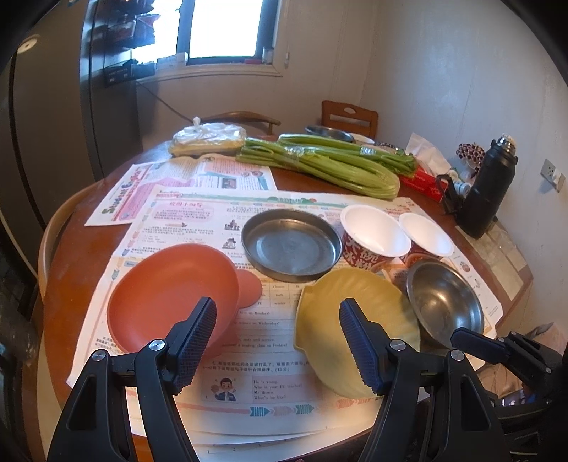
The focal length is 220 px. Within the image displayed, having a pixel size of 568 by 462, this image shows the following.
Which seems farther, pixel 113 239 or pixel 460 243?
pixel 460 243

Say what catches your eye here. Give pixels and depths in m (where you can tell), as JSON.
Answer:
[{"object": "orange plate", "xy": [170, 288], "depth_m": 0.222}, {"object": "round table", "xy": [81, 248]}, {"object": "yellow shell-shaped plate", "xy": [359, 301]}, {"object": "flat steel dish", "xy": [289, 245], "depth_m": 0.310}]

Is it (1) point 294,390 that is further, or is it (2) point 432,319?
(2) point 432,319

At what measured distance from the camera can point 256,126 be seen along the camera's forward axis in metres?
1.26

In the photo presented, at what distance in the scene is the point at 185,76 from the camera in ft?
3.07

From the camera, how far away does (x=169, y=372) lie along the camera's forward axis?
0.06 m

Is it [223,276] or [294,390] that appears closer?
[294,390]

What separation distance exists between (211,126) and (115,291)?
529 mm

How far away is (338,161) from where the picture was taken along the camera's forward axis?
474mm

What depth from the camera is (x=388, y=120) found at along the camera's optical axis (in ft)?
3.64

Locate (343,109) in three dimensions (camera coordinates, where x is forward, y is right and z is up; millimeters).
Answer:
(1150, 395, 834)

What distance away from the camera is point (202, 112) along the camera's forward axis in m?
1.14

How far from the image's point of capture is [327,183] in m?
0.48

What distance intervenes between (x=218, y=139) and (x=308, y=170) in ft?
0.82

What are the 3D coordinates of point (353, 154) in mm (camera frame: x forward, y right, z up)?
(506, 186, 225)

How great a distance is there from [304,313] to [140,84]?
4.881ft

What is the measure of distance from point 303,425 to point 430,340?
0.17m

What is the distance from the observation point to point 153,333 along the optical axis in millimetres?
181
